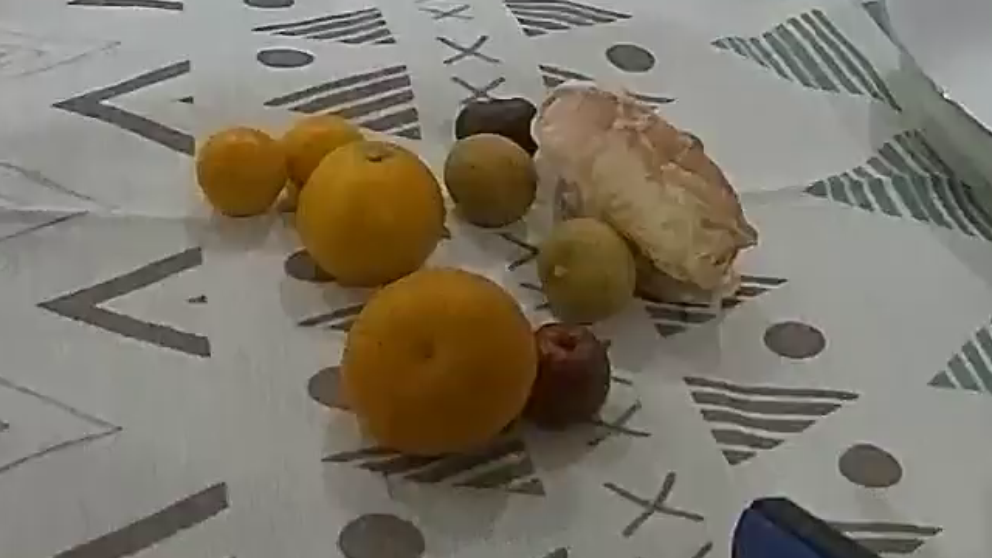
In actual dimensions, is the green fruit seen at (x=588, y=265) or the orange fruit seen at (x=442, y=357) shorter in length?
Answer:
The green fruit
is the green fruit seen at (x=588, y=265) down or up from the brown fruit seen at (x=571, y=363) in the photo? one word answer
Answer:
Up
To be placed on the orange fruit seen at (x=442, y=357), does the green fruit seen at (x=588, y=265) have to go down or up in the frame?
Answer:
Down
